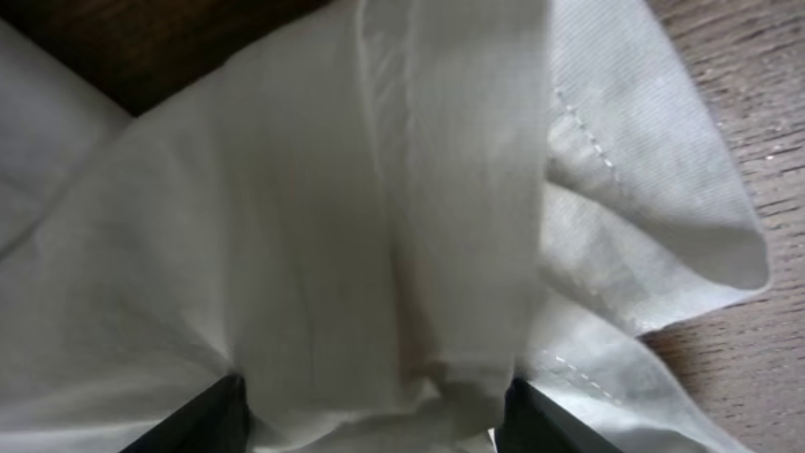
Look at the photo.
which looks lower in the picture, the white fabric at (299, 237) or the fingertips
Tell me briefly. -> The fingertips are lower in the picture.
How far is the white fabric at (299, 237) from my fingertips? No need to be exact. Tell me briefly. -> 0.04 metres, roughly.
